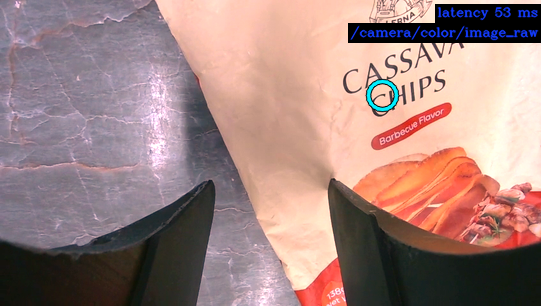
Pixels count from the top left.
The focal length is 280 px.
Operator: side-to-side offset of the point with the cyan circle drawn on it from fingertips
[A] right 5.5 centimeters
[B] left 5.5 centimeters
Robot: [A]
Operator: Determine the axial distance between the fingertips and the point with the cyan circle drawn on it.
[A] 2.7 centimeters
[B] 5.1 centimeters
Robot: [A]
